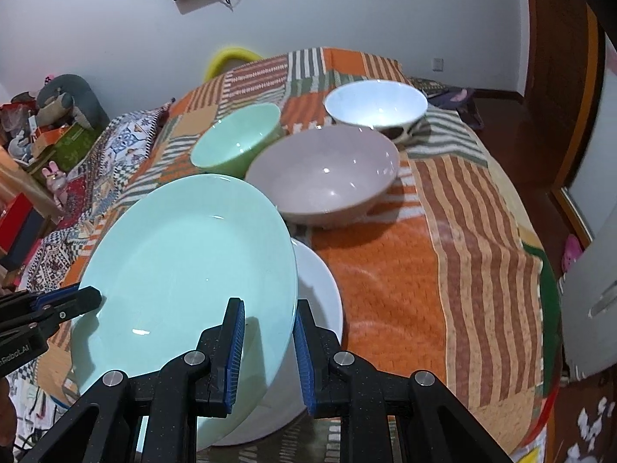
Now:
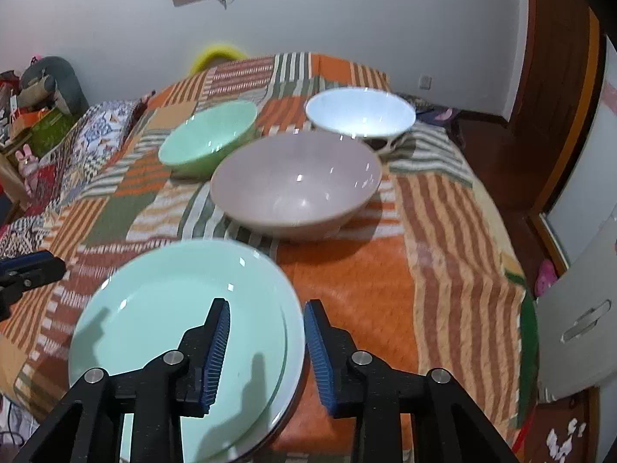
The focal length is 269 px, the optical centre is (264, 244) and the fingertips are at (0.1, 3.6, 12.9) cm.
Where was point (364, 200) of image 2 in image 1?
[385, 186]
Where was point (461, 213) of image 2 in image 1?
[478, 191]
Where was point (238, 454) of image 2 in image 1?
[286, 421]
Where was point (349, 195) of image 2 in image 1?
[372, 183]
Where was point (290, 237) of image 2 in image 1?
[322, 224]
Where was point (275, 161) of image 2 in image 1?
[302, 157]
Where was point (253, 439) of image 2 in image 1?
[297, 407]
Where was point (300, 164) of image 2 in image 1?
[325, 157]
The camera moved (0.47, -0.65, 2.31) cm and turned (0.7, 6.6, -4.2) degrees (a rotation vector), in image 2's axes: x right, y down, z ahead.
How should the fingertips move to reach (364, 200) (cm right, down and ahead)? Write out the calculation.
In image 1: (385, 186)
Lens distortion: too large to triangulate
Estimated depth ≈ 18.6 cm
Right of the camera ≈ 7.3 cm
Down from the camera ≈ -3.2 cm
Offset = (right, down, depth) - fingertips = (7.3, -3.2, 18.6) - (0.1, 3.6, 12.9) = (7.2, -6.8, 5.7) cm
Would closing now pinch that exact spot? no
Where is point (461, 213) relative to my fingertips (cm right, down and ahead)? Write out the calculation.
In image 1: (478, 191)
Lens distortion: too large to triangulate
Estimated depth ≈ 22.4 cm
Right of the camera ≈ 20.6 cm
Down from the camera ≈ -3.2 cm
Offset = (right, down, depth) - fingertips = (20.6, -3.2, 22.4) - (0.1, 3.6, 12.9) = (20.5, -6.8, 9.5) cm
Would closing now pinch that exact spot? no
